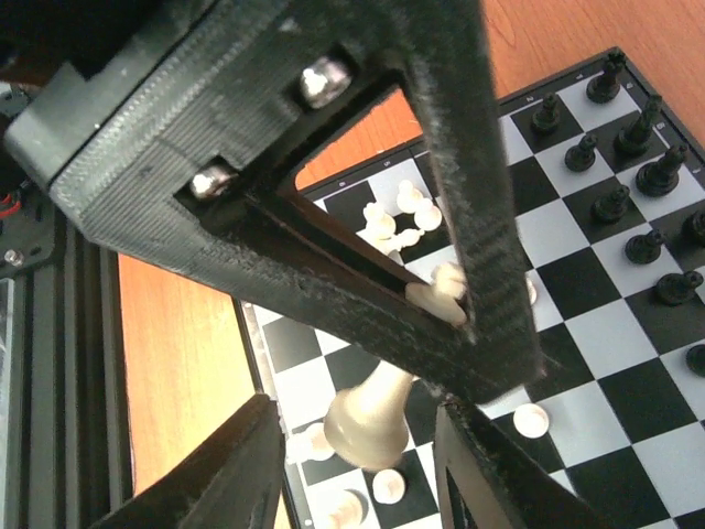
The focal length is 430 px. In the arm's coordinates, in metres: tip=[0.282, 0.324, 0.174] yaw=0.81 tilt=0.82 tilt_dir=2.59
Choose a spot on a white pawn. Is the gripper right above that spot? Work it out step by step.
White pawn: at (426, 217)
Where the gripper would land: (420, 418)
Error right in the image ≈ 0.010 m
Error up in the image ≈ 0.110 m
Image right, in the arm's axes = (cos(yaw), sin(yaw)) = (cos(0.81), sin(0.81)) = (0.689, 0.724)
Image up, in the arm's axes = (-sin(yaw), cos(yaw)) = (-0.724, 0.689)
Move = error right × image right + error up × image up = 0.010 × (0.689, 0.724) + 0.110 × (-0.724, 0.689) = (-0.073, 0.083) m
Target = tip + move = (0.282, 0.324) + (-0.073, 0.083) = (0.209, 0.407) m
Length of the move = √((-0.073)² + 0.083²) = 0.111 m
Lined up (within 0.02 m)? 0.111 ≥ 0.02, so no
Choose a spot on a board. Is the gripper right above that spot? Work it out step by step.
Board: at (622, 445)
Where the gripper would land: (420, 418)
Error right in the image ≈ 0.094 m
Error up in the image ≈ -0.012 m
Image right, in the arm's axes = (cos(yaw), sin(yaw)) = (cos(0.81), sin(0.81)) = (0.689, 0.724)
Image up, in the arm's axes = (-sin(yaw), cos(yaw)) = (-0.724, 0.689)
Move = error right × image right + error up × image up = 0.094 × (0.689, 0.724) + (-0.012) × (-0.724, 0.689) = (0.073, 0.060) m
Target = tip + move = (0.282, 0.324) + (0.073, 0.060) = (0.355, 0.384) m
Length of the move = √(0.073² + 0.060²) = 0.094 m
Lined up (within 0.02 m)? 0.094 ≥ 0.02, so no
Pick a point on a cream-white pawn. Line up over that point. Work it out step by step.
Cream-white pawn: at (388, 484)
Where the gripper would land: (420, 418)
Error right in the image ≈ -0.016 m
Error up in the image ≈ -0.031 m
Image right, in the arm's axes = (cos(yaw), sin(yaw)) = (cos(0.81), sin(0.81)) = (0.689, 0.724)
Image up, in the arm's axes = (-sin(yaw), cos(yaw)) = (-0.724, 0.689)
Move = error right × image right + error up × image up = -0.016 × (0.689, 0.724) + (-0.031) × (-0.724, 0.689) = (0.011, -0.033) m
Target = tip + move = (0.282, 0.324) + (0.011, -0.033) = (0.293, 0.291) m
Length of the move = √(0.011² + (-0.033)²) = 0.035 m
Lined up already (within 0.02 m)? 0.035 ≥ 0.02, so no
